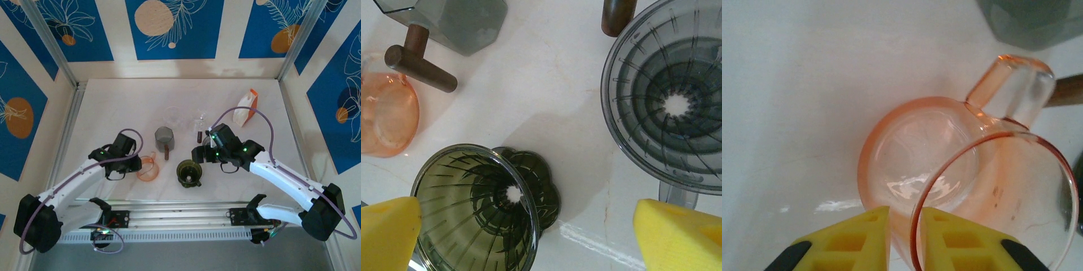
Determine the vertical component, in the gripper camera image, of the dark-green ribbed cone dripper at (476, 221)'s offset from the gripper's pointing line.
Options: 101 mm up | 101 mm down
=> 101 mm down
Exercise: find the lateral displacement from the fingertips to the dark-green ribbed cone dripper at (476, 221).
Options: 44 mm to the left | 44 mm to the right
=> 44 mm to the left
How far is the dark-green ribbed cone dripper at (476, 221) beyond where the jaws currently end, along the gripper axis?
Options: 139 mm | 82 mm
=> 82 mm
